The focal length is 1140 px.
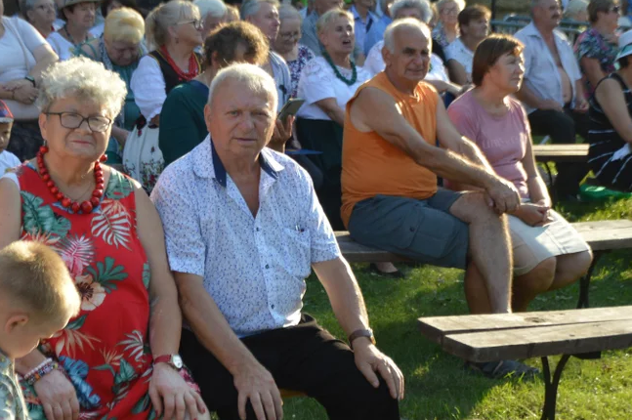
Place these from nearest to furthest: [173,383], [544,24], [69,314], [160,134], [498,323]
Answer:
[69,314] < [173,383] < [498,323] < [160,134] < [544,24]

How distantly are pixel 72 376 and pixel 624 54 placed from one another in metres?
5.12

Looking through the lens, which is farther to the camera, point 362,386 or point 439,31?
point 439,31

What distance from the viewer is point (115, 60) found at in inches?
263

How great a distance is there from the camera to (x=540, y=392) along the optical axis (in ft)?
16.5

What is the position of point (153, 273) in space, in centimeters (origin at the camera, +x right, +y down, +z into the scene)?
(-50, 20, 352)

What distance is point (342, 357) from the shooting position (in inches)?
145

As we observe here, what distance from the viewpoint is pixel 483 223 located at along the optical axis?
522 centimetres

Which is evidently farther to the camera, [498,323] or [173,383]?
[498,323]

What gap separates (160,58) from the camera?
19.6ft

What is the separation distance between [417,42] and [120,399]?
102 inches

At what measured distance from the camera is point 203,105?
16.2 feet

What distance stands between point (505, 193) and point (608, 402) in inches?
40.0

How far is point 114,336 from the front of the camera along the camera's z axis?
3364 millimetres

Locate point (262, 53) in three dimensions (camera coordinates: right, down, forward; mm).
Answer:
(-229, -669, 4832)

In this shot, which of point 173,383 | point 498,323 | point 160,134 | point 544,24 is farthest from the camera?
point 544,24

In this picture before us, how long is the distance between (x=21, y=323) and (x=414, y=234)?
2784mm

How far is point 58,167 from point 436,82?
5107 millimetres

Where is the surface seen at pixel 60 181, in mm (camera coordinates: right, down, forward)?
(-777, -87, 3426)

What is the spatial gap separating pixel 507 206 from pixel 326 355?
1794 mm

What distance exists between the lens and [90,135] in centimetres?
335

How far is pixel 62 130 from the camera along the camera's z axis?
3.35 meters

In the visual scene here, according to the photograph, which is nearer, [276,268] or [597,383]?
[276,268]
